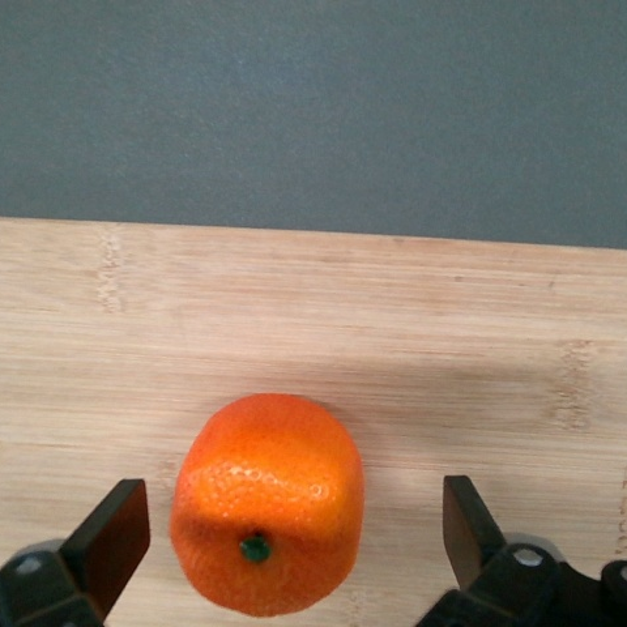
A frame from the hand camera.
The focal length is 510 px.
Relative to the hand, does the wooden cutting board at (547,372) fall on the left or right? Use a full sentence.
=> In this image, the wooden cutting board at (547,372) sits on the gripper's right.
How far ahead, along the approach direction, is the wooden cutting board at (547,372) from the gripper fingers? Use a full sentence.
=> For the fingertips to be even with the wooden cutting board at (547,372), the arm must advance 3 cm.
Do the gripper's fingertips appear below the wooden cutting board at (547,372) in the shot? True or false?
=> True.
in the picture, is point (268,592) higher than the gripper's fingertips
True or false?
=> False.
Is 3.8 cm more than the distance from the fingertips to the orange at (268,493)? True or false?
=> true
